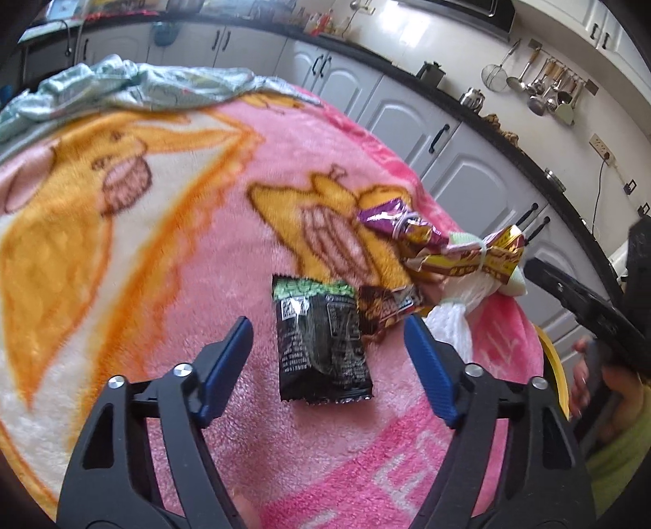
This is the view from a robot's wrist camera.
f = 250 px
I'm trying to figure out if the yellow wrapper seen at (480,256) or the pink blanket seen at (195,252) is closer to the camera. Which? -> The pink blanket
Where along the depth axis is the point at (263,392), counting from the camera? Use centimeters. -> 11.1 cm
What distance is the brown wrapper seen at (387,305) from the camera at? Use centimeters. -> 16.5 cm
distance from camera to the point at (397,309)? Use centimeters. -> 17.0 cm
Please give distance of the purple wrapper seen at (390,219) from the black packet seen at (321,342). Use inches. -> 5.5 in
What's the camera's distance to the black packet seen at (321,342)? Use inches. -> 4.9 in
